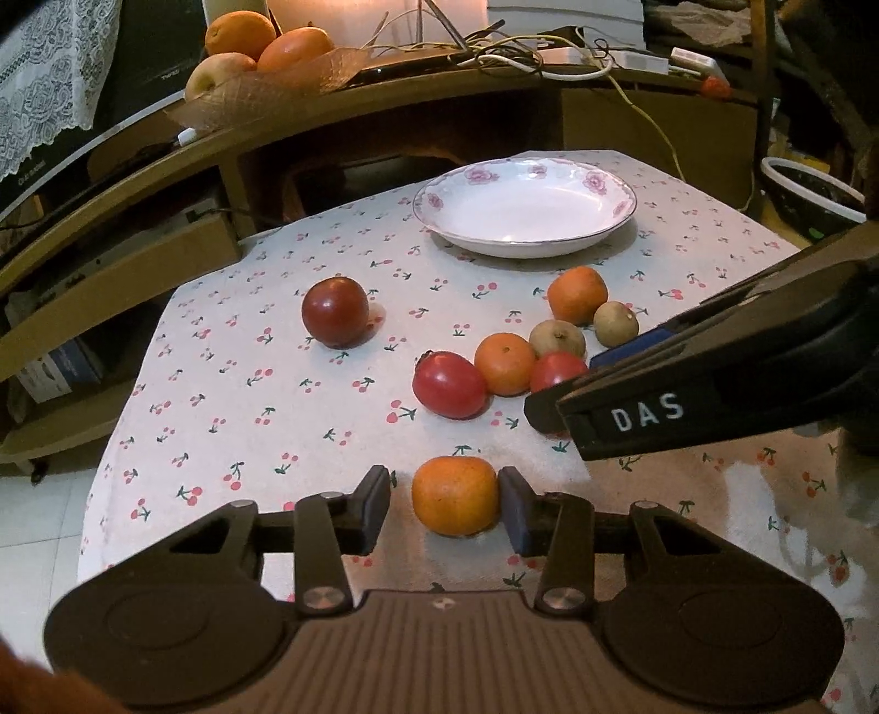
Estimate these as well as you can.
### I'm curious how wide the red tomato at <446, 383> is.
a: 281 mm b: 71 mm c: 141 mm d: 35 mm
d

### dist the red tomato at <446, 383> to the white flowered plate at <505, 206>?
a: 230 mm b: 133 mm
a

### I want the one farther from the camera, the orange at <456, 497> or the white flowered plate.
a: the orange b: the white flowered plate
b

